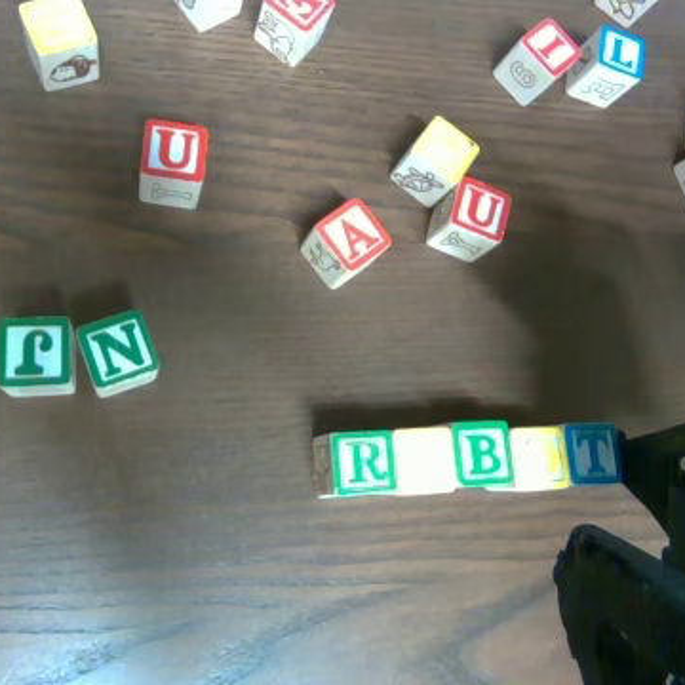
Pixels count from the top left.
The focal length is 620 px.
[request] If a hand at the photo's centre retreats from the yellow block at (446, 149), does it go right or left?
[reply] left
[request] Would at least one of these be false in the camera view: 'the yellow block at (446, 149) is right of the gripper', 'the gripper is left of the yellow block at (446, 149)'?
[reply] no
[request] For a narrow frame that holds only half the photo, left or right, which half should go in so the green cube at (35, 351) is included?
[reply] left
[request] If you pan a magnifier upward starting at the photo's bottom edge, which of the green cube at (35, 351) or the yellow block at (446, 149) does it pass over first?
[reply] the green cube
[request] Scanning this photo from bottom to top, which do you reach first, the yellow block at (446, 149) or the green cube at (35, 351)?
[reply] the green cube
